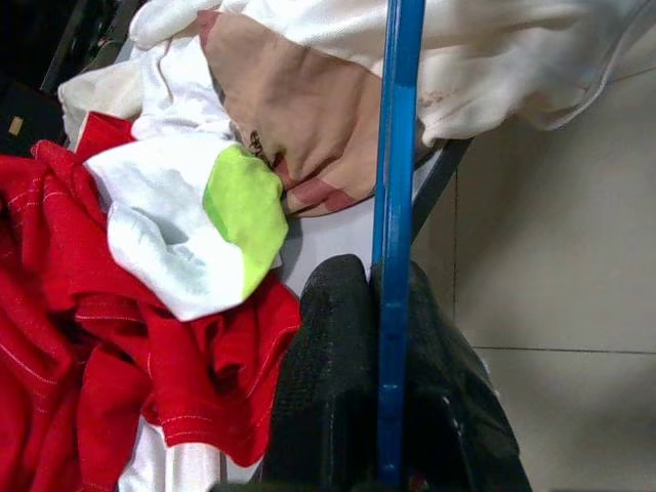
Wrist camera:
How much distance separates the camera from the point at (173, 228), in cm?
The camera is 24.3 centimeters from the point at (173, 228).
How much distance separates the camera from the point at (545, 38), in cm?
The camera is 18.3 centimeters from the point at (545, 38).
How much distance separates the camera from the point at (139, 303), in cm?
The camera is 21.8 centimeters from the point at (139, 303).
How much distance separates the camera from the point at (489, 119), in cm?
The camera is 18.1 centimeters from the point at (489, 119).
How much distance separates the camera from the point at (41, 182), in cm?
The camera is 25.3 centimeters from the point at (41, 182).
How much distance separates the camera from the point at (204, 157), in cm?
The camera is 24.0 centimeters from the point at (204, 157).
